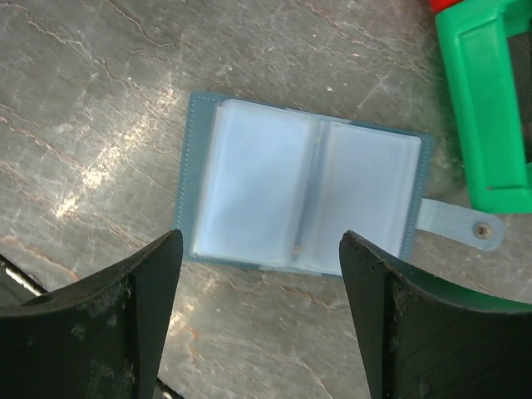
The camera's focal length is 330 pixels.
1. Tell me which way, left or right, the TCP should go for the open card holder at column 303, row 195.
A) right
B) left
A)
2. The open card holder — how far ahead of the fingertips along the approach axis?
A) 5.0 centimetres
B) 3.3 centimetres
C) 1.5 centimetres
D) 2.2 centimetres
A)
